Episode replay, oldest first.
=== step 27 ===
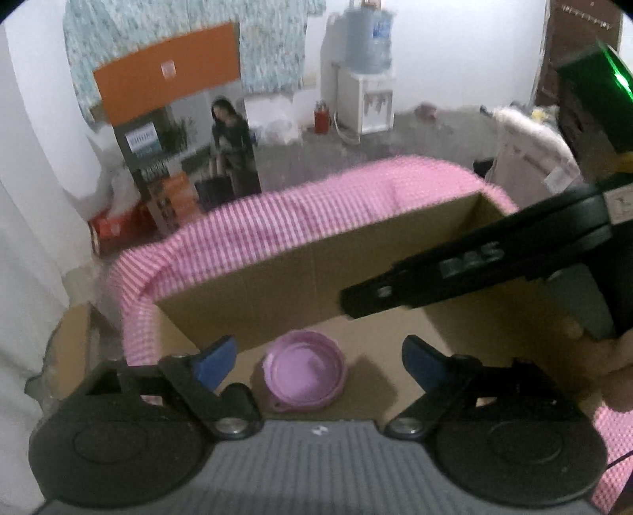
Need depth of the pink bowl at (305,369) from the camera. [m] 0.258 m
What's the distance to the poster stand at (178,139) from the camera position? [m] 0.805 m
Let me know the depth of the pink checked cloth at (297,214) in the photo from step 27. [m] 0.361 m
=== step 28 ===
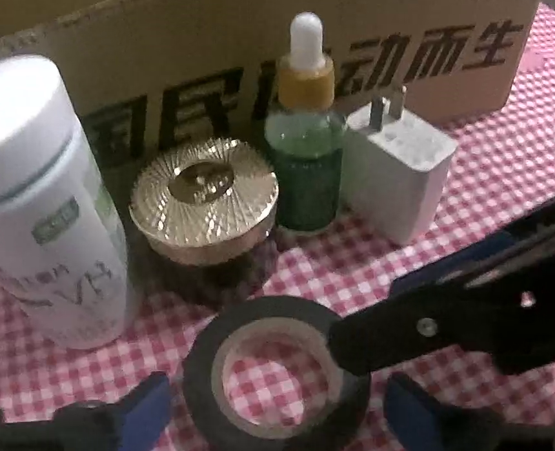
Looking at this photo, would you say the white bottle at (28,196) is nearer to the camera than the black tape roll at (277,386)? yep
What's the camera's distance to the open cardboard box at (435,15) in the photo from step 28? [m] 0.201 m
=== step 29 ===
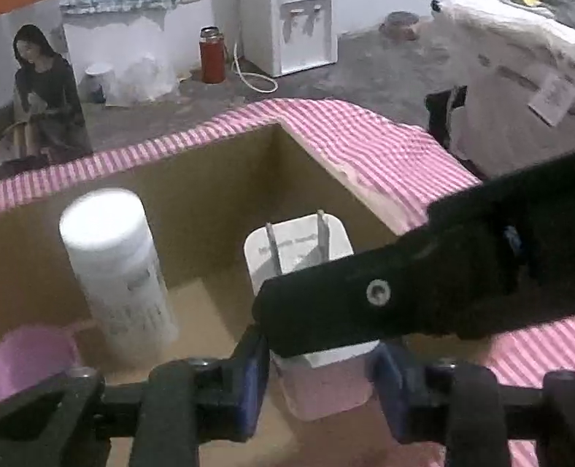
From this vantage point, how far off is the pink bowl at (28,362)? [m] 0.337 m
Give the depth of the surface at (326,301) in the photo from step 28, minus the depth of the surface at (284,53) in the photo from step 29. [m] -1.524 m
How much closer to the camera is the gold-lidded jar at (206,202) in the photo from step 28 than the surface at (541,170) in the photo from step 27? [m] 0.335 m
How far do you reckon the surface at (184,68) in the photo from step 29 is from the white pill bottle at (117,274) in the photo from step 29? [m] 1.641 m
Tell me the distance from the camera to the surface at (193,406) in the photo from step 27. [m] 0.067 m
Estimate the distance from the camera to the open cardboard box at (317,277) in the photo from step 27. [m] 0.244 m
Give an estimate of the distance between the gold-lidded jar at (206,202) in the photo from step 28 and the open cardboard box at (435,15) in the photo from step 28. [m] 0.136 m
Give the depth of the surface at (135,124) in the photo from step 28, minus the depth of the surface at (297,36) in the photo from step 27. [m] -1.015 m
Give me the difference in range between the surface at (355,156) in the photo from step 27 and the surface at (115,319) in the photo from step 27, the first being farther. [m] 0.553 m
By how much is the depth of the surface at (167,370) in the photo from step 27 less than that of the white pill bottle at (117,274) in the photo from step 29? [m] 0.214 m
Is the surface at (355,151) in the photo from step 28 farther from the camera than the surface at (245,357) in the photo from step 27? nope
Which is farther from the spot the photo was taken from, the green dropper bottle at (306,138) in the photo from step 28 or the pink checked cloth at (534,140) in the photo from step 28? the pink checked cloth
